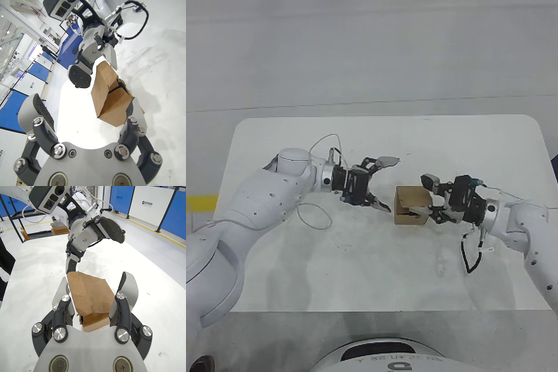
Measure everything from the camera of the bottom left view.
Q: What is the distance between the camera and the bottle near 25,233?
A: 99.1 centimetres
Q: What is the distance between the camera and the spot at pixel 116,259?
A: 38.4 centimetres
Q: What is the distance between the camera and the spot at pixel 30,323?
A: 21.3 centimetres
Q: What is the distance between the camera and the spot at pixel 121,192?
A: 260.7 centimetres
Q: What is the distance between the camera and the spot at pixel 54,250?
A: 42.5 centimetres
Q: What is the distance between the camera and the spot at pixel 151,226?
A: 236.9 centimetres
